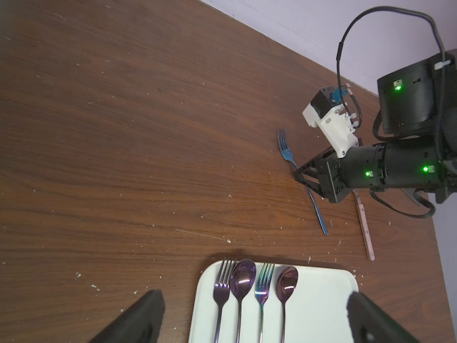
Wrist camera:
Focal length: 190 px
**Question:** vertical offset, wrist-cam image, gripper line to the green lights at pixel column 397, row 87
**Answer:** up: 0.079 m

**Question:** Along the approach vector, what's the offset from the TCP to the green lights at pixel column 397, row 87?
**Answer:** 0.169 m

